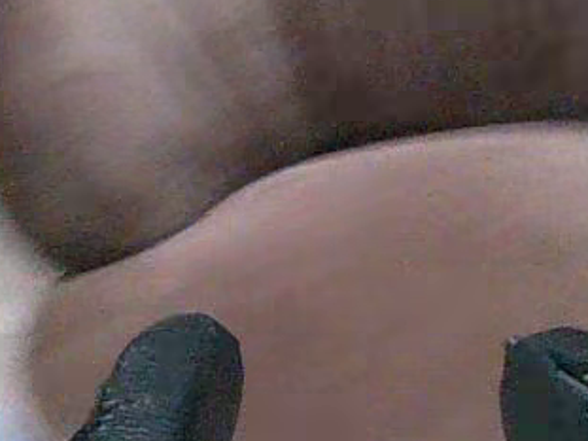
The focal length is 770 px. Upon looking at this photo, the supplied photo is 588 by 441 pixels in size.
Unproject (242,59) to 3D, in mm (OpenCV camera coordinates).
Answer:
(-51, -161, 801)

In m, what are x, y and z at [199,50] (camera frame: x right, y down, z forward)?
(-0.092, -0.165, 0.776)

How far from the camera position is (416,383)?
458 mm

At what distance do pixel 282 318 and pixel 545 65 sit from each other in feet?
1.427

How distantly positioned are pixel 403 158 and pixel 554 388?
723 mm

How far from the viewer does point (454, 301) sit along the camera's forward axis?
50.8 cm

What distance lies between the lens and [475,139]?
2.674 ft

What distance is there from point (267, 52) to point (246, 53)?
0.023m

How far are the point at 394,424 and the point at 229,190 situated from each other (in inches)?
16.56

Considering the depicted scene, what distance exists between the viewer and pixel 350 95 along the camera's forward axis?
0.833 metres

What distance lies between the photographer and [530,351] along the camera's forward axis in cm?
8.9

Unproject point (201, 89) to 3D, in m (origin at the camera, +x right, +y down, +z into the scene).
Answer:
(-0.091, -0.127, 0.778)

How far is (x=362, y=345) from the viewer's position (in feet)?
1.609

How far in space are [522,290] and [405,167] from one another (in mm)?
282

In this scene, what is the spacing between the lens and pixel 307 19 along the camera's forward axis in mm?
808

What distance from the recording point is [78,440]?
0.228 ft

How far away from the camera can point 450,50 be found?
2.640 feet
